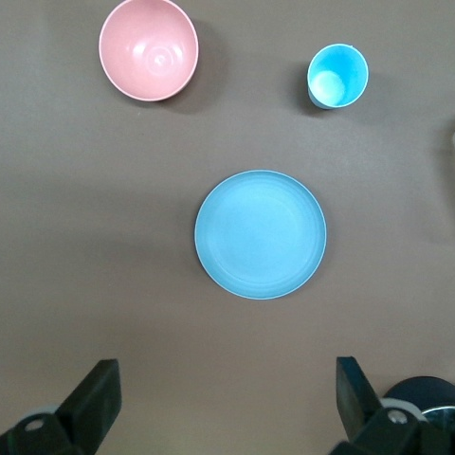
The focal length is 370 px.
How far must the arm move sideways so the gripper is aligned with the blue plate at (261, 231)? No need to be exact. Answer in a sentence. Answer: The left-right offset of the blue plate with respect to the end effector is 0.03 m to the right.
Approach-axis distance from fingertips to the blue plate, please. No need to be exact. Answer in a sentence. Answer: In the gripper's forward direction, the gap from the tips to the blue plate measures 0.41 m.
